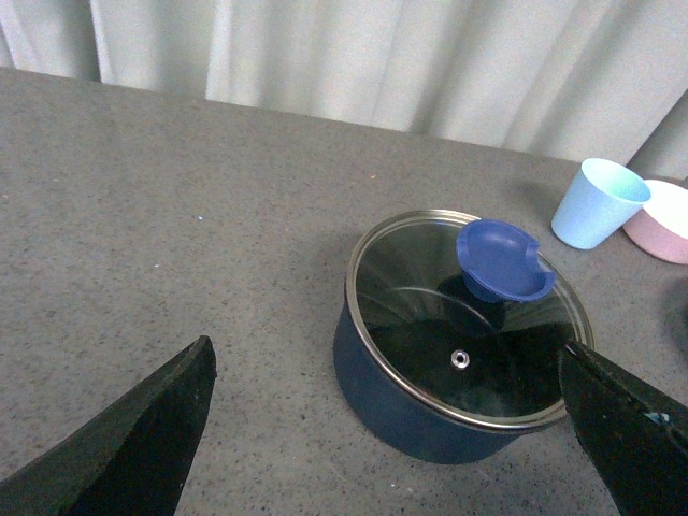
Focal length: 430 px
Question: how much do i slide the jaws over and up or down so they're lined up on the pot @ (418,414)
a) 3.3cm left, 12.1cm down b) 3.3cm left, 12.1cm up c) 3.3cm right, 12.1cm up d) 3.3cm right, 12.1cm down
Answer: d

